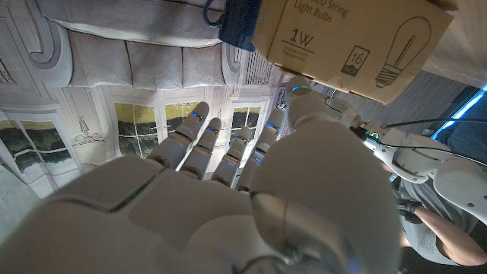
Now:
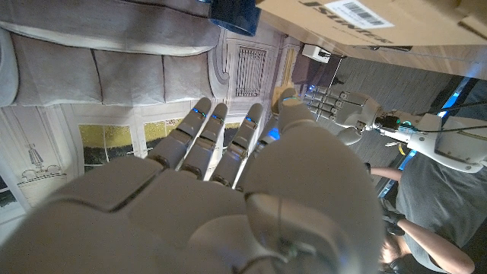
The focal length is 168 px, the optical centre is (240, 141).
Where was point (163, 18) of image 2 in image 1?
[183, 14]
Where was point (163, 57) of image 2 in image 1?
[182, 48]
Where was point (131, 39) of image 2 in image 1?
[156, 32]
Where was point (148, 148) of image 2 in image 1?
[168, 125]
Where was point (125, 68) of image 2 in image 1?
[151, 57]
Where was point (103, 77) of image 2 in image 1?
[133, 64]
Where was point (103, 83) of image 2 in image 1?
[133, 69]
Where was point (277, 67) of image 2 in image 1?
hidden
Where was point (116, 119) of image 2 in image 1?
[143, 100]
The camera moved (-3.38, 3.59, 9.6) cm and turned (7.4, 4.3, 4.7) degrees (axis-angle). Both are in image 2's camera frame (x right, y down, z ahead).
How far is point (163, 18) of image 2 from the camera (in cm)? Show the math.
Same point in image 1: (183, 14)
Lens distortion: small, but non-square pixels can throw off triangulation
Estimated depth ≈ 50.7 cm
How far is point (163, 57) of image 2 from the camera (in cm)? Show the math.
Same point in image 1: (182, 48)
Lens distortion: small, but non-square pixels can throw off triangulation
Estimated depth ≈ 54.0 cm
